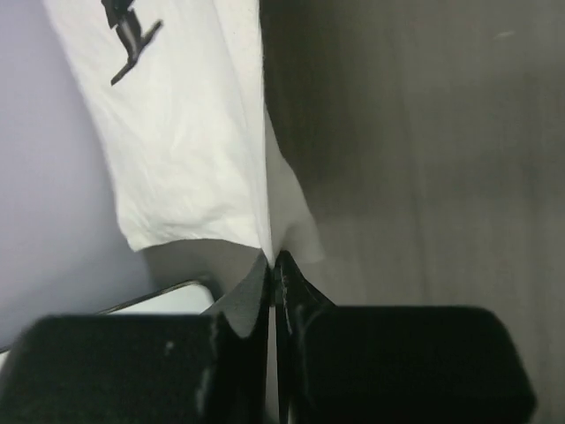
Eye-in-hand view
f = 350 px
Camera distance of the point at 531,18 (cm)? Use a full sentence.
The distance from the camera to the point at 531,18 is 16.1 centimetres.
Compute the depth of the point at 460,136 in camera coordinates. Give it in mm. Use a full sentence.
The camera is separated from the point at 460,136 by 197 millimetres.
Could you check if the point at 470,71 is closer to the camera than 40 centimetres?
Yes.
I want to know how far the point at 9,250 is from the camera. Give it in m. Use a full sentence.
Seen from the camera, the point at 9,250 lies at a depth of 0.460 metres.
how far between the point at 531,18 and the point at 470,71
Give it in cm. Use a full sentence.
Taking depth into account, the point at 531,18 and the point at 470,71 are 3.2 centimetres apart.
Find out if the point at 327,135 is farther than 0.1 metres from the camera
Yes.
